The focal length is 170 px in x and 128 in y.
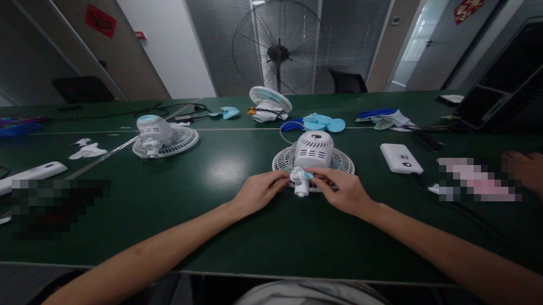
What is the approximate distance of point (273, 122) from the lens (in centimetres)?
81.7

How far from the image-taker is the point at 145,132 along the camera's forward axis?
0.561 m

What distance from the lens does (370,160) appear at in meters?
0.518

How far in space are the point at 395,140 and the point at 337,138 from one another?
20.3 centimetres

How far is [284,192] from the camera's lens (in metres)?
0.431

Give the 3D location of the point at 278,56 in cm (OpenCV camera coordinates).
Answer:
(6.2, -106.9, 141.4)

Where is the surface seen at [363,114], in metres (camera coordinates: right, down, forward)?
(0.421, -0.231, 0.770)

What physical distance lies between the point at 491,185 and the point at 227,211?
0.627 metres

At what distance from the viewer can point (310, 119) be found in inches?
28.84

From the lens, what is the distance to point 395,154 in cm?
49.5

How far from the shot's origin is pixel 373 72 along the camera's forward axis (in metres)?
2.689

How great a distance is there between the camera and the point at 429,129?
26.29 inches

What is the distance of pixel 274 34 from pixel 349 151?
137.7 centimetres

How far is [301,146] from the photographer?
0.392 meters

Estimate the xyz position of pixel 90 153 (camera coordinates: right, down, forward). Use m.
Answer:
(-0.676, 0.004, 0.667)

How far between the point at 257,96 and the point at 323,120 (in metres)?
0.324
